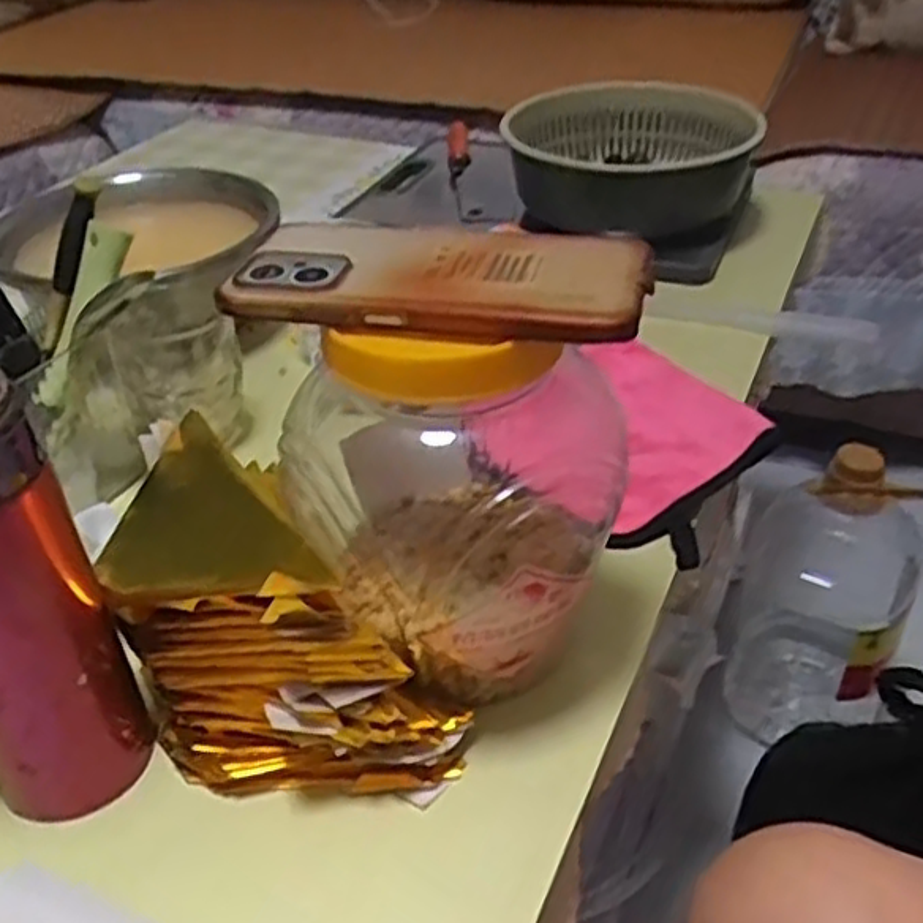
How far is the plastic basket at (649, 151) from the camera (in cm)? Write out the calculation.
Opposite edges: (500, 122), (766, 134)
Real size across the line of sight ≈ 23.3 cm
Size in pixels = sqrt((766 - 500)^2 + (134 - 122)^2) = 266 px
Focal length ≈ 960 px
Depth = focal length * real size / size in pixels = 960 * 23.3 / 266 = 84.1 cm
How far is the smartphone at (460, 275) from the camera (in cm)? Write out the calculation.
Opposite edges: (236, 272), (650, 294)
Real size across the line of sight ≈ 16.1 cm
Size in pixels = sqrt((650 - 236)^2 + (294 - 272)^2) = 415 px
Depth = focal length * real size / size in pixels = 960 * 16.1 / 415 = 37.2 cm
